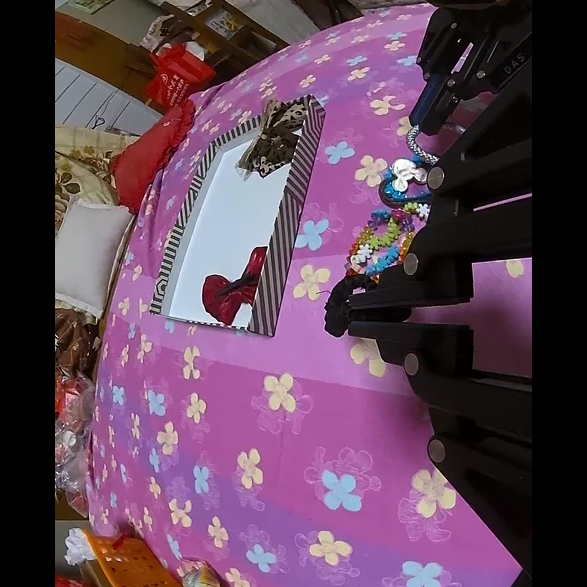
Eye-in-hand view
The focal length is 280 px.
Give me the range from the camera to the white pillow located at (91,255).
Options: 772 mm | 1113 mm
772 mm
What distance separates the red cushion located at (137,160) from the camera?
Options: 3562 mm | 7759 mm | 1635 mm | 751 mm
751 mm
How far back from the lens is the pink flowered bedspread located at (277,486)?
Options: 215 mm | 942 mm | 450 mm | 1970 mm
215 mm
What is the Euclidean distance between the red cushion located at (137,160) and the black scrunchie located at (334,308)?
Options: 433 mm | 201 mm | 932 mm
932 mm
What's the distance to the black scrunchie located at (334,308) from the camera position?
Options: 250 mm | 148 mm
148 mm
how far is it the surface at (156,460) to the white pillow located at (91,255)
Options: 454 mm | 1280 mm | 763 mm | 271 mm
763 mm
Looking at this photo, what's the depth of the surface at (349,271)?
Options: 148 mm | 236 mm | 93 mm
236 mm
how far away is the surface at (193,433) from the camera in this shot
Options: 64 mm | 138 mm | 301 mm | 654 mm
301 mm
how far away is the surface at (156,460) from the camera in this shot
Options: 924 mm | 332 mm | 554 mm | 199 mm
332 mm
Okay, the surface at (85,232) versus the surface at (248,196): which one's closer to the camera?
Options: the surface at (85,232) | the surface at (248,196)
the surface at (248,196)
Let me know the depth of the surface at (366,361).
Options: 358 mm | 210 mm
210 mm
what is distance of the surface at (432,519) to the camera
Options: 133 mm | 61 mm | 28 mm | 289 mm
133 mm
